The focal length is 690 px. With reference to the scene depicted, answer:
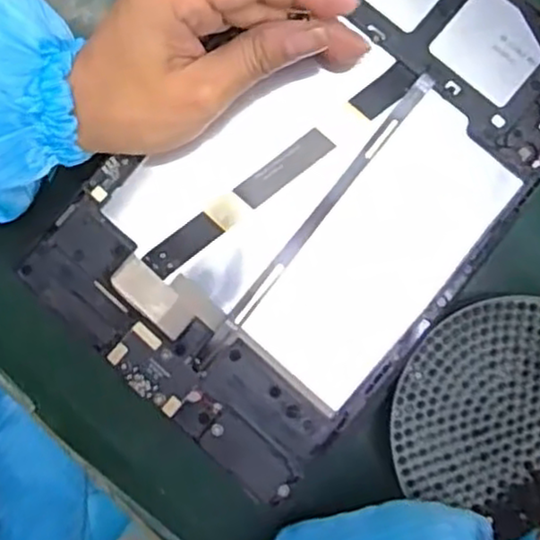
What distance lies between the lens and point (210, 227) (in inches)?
11.87

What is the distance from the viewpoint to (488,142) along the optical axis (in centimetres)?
30.5

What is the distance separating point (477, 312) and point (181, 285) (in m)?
0.133

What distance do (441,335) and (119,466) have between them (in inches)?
6.10

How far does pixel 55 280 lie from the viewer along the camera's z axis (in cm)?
29.9

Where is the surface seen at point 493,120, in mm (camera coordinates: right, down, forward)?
(97, -67, 304)

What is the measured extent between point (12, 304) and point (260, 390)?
124 mm

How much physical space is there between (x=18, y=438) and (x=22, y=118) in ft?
0.711

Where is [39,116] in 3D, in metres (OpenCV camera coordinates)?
(-0.092, -0.061, 0.263)

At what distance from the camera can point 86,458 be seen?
1.074ft

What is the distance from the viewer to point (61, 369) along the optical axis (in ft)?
1.072

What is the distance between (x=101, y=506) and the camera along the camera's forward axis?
1.630 ft

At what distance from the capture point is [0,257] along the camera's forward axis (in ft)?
1.068

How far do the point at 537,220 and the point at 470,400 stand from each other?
3.46 inches

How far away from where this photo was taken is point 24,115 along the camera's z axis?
26.2cm

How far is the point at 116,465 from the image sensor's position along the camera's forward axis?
0.330 metres

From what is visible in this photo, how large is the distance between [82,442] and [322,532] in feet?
0.360

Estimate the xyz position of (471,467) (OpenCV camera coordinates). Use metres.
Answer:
(0.085, 0.080, 0.330)
